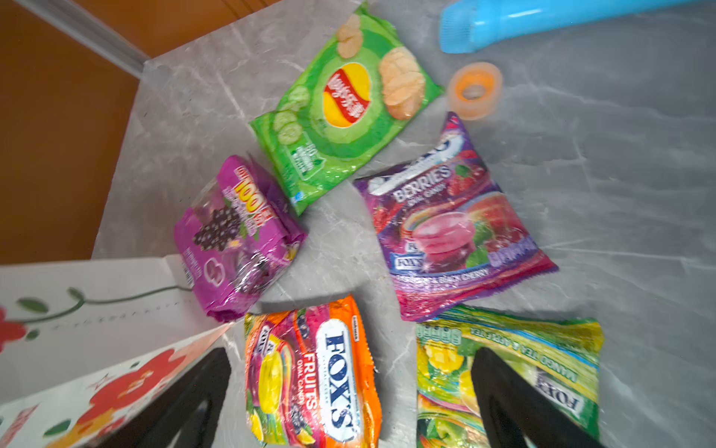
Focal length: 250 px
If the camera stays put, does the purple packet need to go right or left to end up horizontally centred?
right

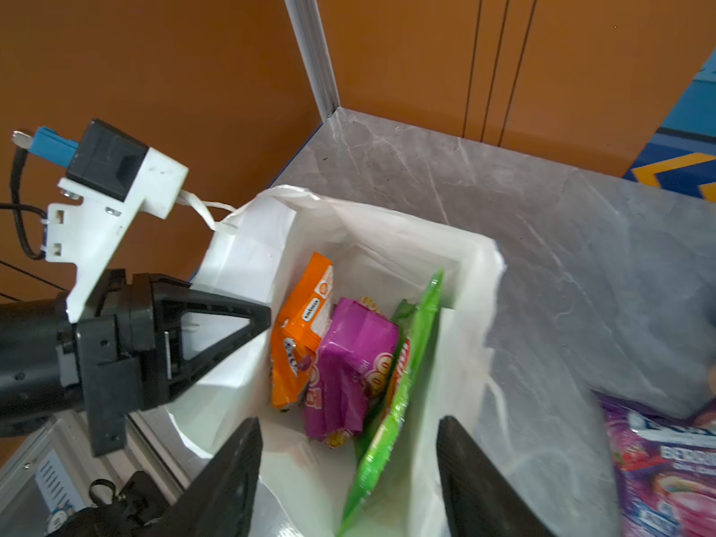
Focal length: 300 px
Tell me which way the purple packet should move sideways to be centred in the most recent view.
left

